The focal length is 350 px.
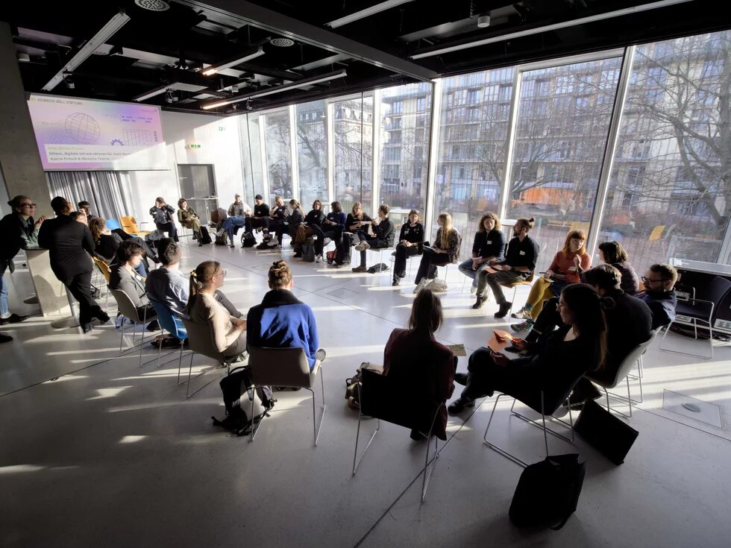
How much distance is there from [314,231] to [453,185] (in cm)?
288

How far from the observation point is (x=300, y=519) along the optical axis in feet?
6.22

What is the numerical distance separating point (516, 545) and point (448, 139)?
6121 millimetres

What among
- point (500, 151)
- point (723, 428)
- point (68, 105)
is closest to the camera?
point (723, 428)

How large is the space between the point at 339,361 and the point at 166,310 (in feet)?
5.23

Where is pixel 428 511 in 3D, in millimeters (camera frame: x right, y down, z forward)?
(351, 1323, 1943)

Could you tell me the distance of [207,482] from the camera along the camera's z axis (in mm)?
2123

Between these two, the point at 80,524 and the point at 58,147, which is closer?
the point at 80,524

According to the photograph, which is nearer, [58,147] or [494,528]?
[494,528]

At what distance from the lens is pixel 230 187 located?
37.3 feet

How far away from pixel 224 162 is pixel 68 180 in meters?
4.00

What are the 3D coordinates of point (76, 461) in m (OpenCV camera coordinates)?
(-1.87, 1.22, 2.26)

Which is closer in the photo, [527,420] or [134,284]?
[527,420]

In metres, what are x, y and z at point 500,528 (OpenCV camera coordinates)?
(0.71, 1.35, 1.85)

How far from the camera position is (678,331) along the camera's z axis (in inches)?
163

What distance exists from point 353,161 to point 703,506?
25.4 feet

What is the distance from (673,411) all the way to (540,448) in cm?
132

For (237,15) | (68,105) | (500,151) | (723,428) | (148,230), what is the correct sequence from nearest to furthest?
(723,428) → (237,15) → (500,151) → (68,105) → (148,230)

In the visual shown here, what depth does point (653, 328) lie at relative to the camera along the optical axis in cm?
309

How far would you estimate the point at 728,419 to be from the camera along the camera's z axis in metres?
2.69

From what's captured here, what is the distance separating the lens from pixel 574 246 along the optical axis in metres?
3.88

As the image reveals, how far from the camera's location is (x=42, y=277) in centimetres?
442

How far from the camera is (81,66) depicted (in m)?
6.54
